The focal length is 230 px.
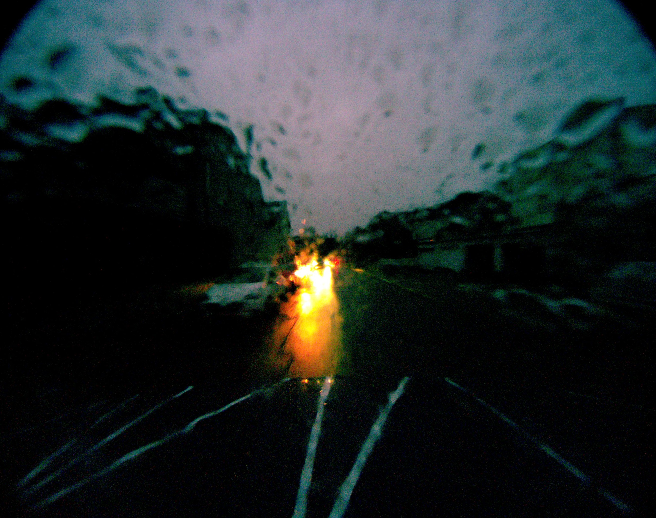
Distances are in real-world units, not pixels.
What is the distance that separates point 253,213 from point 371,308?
13888mm

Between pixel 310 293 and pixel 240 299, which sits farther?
pixel 310 293

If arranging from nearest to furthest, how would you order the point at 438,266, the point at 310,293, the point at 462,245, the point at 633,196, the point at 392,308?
the point at 633,196
the point at 392,308
the point at 310,293
the point at 462,245
the point at 438,266

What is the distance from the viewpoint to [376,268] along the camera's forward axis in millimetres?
24340

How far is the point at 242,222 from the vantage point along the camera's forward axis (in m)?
15.9

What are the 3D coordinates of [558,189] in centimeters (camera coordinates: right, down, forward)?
(1852, -583, 1860)

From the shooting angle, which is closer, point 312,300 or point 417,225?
point 312,300

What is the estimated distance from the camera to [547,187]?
63.7 feet

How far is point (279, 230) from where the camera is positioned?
84.3 feet

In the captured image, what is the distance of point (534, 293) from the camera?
10.0 metres

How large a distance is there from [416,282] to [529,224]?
49.2ft

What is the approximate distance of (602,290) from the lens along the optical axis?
4.05 meters

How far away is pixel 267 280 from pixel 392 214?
45.2 m

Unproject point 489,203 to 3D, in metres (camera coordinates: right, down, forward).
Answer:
(18.97, -6.83, 27.31)

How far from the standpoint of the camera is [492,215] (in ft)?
85.9

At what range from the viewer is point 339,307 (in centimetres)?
811

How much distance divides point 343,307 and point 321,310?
1.05m

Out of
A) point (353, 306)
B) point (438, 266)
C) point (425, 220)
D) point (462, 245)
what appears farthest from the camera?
point (425, 220)

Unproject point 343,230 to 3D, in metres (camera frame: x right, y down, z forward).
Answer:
(3.18, -7.30, 53.77)

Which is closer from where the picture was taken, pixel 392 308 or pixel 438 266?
pixel 392 308

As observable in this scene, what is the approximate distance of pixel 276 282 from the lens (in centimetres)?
769

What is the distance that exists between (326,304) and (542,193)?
74.5ft

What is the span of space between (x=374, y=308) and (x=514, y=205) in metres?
22.5
